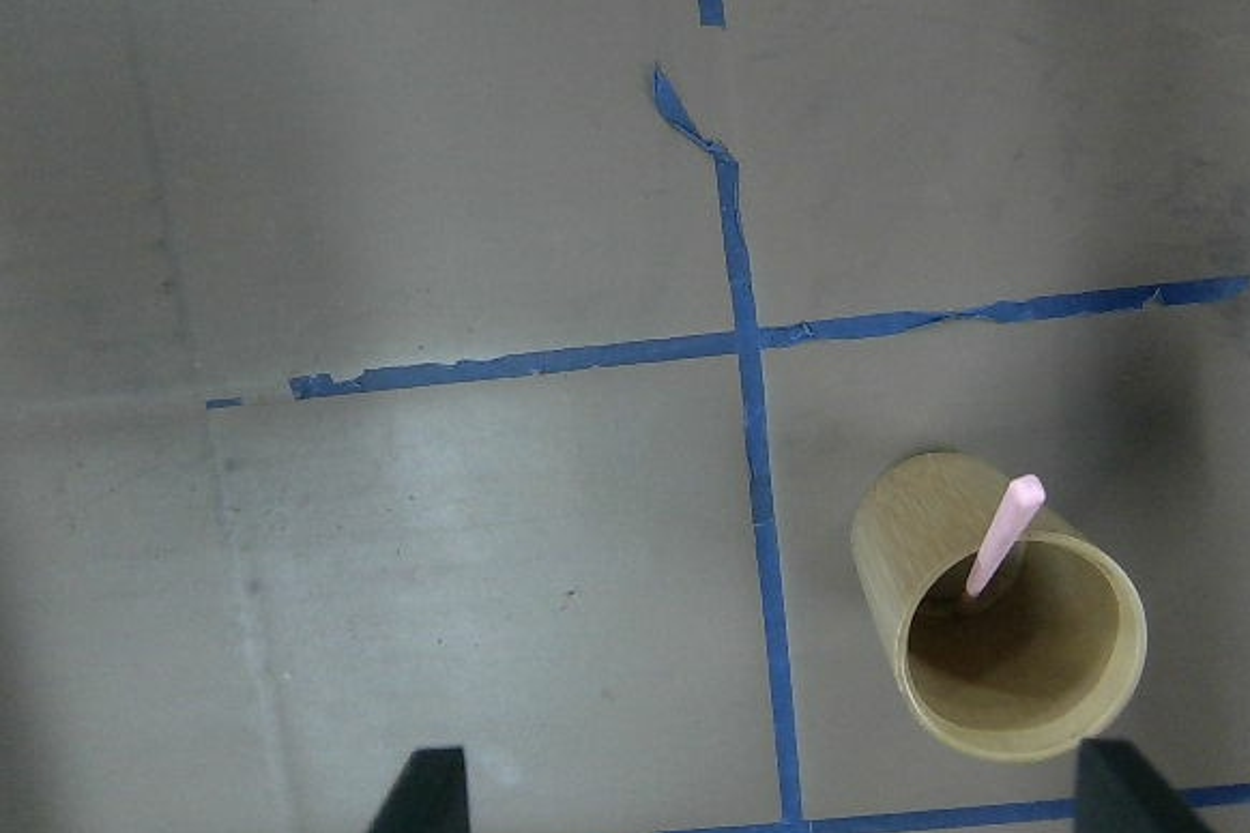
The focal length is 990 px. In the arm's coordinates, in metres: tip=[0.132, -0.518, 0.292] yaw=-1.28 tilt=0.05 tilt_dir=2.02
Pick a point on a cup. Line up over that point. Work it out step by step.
Cup: pixel (1019, 675)
Where the gripper would land: (750, 469)
Error right in the image ≈ 0.102 m
Error up in the image ≈ -0.068 m
Image right, in the arm's axes = (cos(yaw), sin(yaw)) = (cos(-1.28), sin(-1.28)) = (0.287, -0.958)
Image up, in the arm's axes = (-sin(yaw), cos(yaw)) = (0.958, 0.287)
Move = error right × image right + error up × image up = 0.102 × (0.287, -0.958) + (-0.068) × (0.958, 0.287) = (-0.036, -0.117) m
Goal = tip + move = (0.132, -0.518) + (-0.036, -0.117) = (0.096, -0.635) m
Distance to move = √((-0.036)² + (-0.117)²) = 0.122 m
Lined up before the move (within 0.02 m)? 0.122 ≥ 0.02, so no
